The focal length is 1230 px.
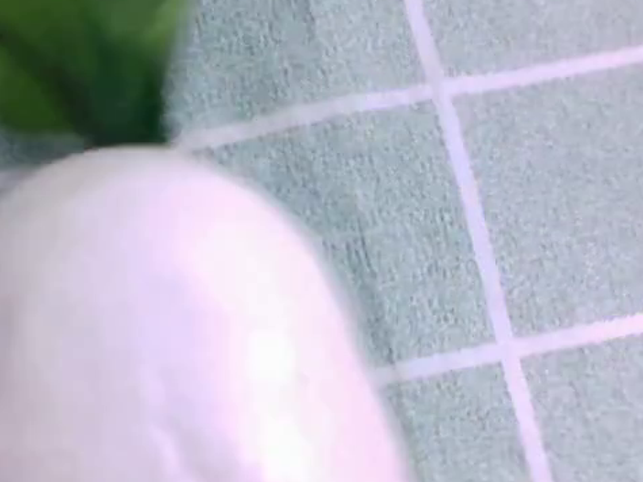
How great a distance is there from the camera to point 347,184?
0.19 meters

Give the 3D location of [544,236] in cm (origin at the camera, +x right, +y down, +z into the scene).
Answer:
(3.4, -0.1, 18.7)

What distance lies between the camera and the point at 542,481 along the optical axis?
0.573 feet

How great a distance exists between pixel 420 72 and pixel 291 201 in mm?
30

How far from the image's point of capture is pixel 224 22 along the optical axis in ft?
0.64

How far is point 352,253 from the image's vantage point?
18.4 centimetres

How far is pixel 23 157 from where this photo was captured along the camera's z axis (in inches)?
7.25

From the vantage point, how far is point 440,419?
176 mm

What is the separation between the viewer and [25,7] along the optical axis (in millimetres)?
188

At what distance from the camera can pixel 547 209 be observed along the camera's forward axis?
0.618 ft

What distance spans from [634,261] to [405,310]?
0.04 meters

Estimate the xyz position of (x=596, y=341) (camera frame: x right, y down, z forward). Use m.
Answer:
(0.040, 0.015, 0.182)

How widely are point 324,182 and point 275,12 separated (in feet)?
0.10

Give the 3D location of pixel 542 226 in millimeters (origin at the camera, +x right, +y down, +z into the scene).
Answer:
(33, -2, 187)

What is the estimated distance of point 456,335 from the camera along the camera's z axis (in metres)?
0.18

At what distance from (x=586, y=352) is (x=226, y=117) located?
0.212ft
